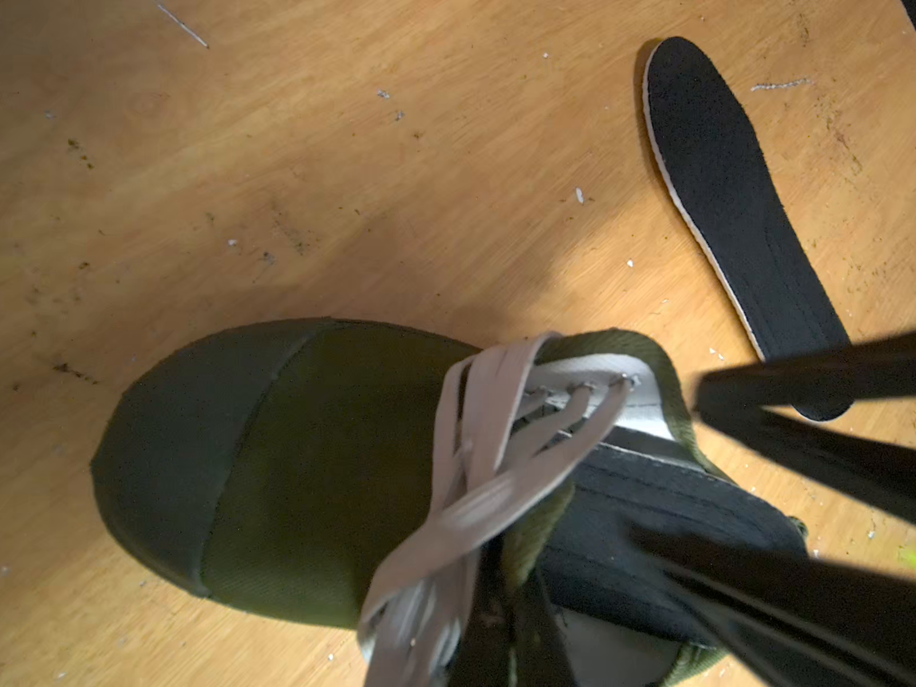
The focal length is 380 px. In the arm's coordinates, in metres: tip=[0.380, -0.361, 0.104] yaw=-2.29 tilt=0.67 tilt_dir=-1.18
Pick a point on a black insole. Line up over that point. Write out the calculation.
Black insole: pixel (709, 153)
Where the gripper would land: (438, 487)
Error right in the image ≈ 0.161 m
Error up in the image ≈ 0.176 m
Image right, in the arm's axes = (cos(yaw), sin(yaw)) = (cos(-2.29), sin(-2.29)) = (-0.659, -0.752)
Image up, in the arm's axes = (-sin(yaw), cos(yaw)) = (0.752, -0.659)
Move = error right * image right + error up * image up = 0.161 * (-0.659, -0.752) + 0.176 * (0.752, -0.659) = (0.026, -0.237) m
Target = tip + move = (0.380, -0.361) + (0.026, -0.237) = (0.406, -0.598) m
Distance to move = sqrt(0.026^2 + (-0.237)^2) = 0.238 m
Lined up before moving (within 0.02 m)? 0.238 >= 0.02, so no
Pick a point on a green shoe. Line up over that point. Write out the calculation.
Green shoe: pixel (319, 413)
Where the gripper would land: (438, 487)
Error right in the image ≈ -0.047 m
Error up in the image ≈ 0.034 m
Image right, in the arm's axes = (cos(yaw), sin(yaw)) = (cos(-2.29), sin(-2.29)) = (-0.659, -0.752)
Image up, in the arm's axes = (-sin(yaw), cos(yaw)) = (0.752, -0.659)
Move = error right * image right + error up * image up = -0.047 * (-0.659, -0.752) + 0.034 * (0.752, -0.659) = (0.057, 0.013) m
Target = tip + move = (0.380, -0.361) + (0.057, 0.013) = (0.437, -0.348) m
Distance to move = sqrt(0.057^2 + 0.013^2) = 0.058 m
Lined up before moving (within 0.02 m)? 0.058 >= 0.02, so no
